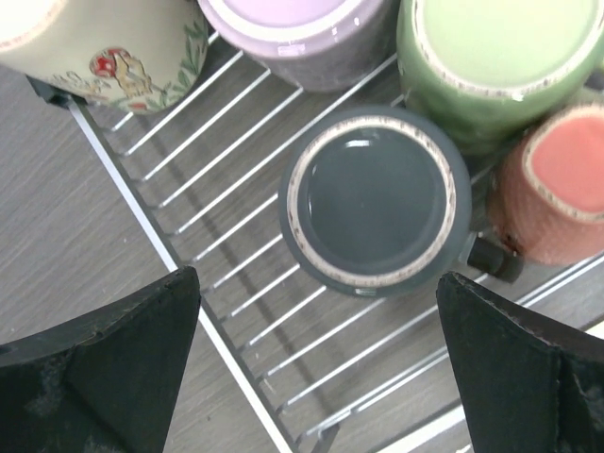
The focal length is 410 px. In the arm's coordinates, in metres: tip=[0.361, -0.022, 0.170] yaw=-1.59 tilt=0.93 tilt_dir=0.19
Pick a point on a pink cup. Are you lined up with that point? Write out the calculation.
Pink cup: at (320, 40)
Going straight down, the gripper lands at: (332, 275)
Offset right in the picture ≈ -0.007 m
Offset up in the picture ≈ 0.103 m
Picture right, in the arm's axes = (cos(yaw), sin(yaw)) = (cos(-1.59), sin(-1.59)) = (-0.019, -1.000)
Picture up, in the arm's axes = (-sin(yaw), cos(yaw)) = (1.000, -0.019)
Move = offset right × picture right + offset up × picture up = -0.007 × (-0.019, -1.000) + 0.103 × (1.000, -0.019) = (0.103, 0.005) m
Target = tip + move = (0.361, -0.022) + (0.103, 0.005) = (0.464, -0.017) m
Distance to move = √(0.103² + 0.005²) = 0.103 m
Lined up (within 0.02 m)? 0.103 ≥ 0.02, so no
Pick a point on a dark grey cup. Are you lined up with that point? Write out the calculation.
Dark grey cup: at (376, 198)
Going straight down, the gripper lands at: (332, 275)
Offset right in the picture ≈ 0.018 m
Offset up in the picture ≈ 0.031 m
Picture right, in the arm's axes = (cos(yaw), sin(yaw)) = (cos(-1.59), sin(-1.59)) = (-0.019, -1.000)
Picture up, in the arm's axes = (-sin(yaw), cos(yaw)) = (1.000, -0.019)
Move = offset right × picture right + offset up × picture up = 0.018 × (-0.019, -1.000) + 0.031 × (1.000, -0.019) = (0.031, -0.019) m
Target = tip + move = (0.361, -0.022) + (0.031, -0.019) = (0.392, -0.041) m
Distance to move = √(0.031² + (-0.019)²) = 0.036 m
Lined up (within 0.02 m)? 0.036 ≥ 0.02, so no
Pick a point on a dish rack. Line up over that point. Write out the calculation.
Dish rack: at (328, 354)
Going straight down, the gripper lands at: (332, 275)
Offset right in the picture ≈ -0.036 m
Offset up in the picture ≈ -0.072 m
Picture right, in the arm's axes = (cos(yaw), sin(yaw)) = (cos(-1.59), sin(-1.59)) = (-0.019, -1.000)
Picture up, in the arm's axes = (-sin(yaw), cos(yaw)) = (1.000, -0.019)
Move = offset right × picture right + offset up × picture up = -0.036 × (-0.019, -1.000) + (-0.072) × (1.000, -0.019) = (-0.071, 0.037) m
Target = tip + move = (0.361, -0.022) + (-0.071, 0.037) = (0.290, 0.015) m
Distance to move = √((-0.071)² + 0.037²) = 0.080 m
Already lined up (within 0.02 m)? 0.080 ≥ 0.02, so no
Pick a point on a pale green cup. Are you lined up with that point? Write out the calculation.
Pale green cup: at (498, 57)
Going straight down, the gripper lands at: (332, 275)
Offset right in the picture ≈ 0.066 m
Offset up in the picture ≈ 0.084 m
Picture right, in the arm's axes = (cos(yaw), sin(yaw)) = (cos(-1.59), sin(-1.59)) = (-0.019, -1.000)
Picture up, in the arm's axes = (-sin(yaw), cos(yaw)) = (1.000, -0.019)
Move = offset right × picture right + offset up × picture up = 0.066 × (-0.019, -1.000) + 0.084 × (1.000, -0.019) = (0.083, -0.068) m
Target = tip + move = (0.361, -0.022) + (0.083, -0.068) = (0.444, -0.090) m
Distance to move = √(0.083² + (-0.068)²) = 0.107 m
Lined up (within 0.02 m)? 0.107 ≥ 0.02, so no
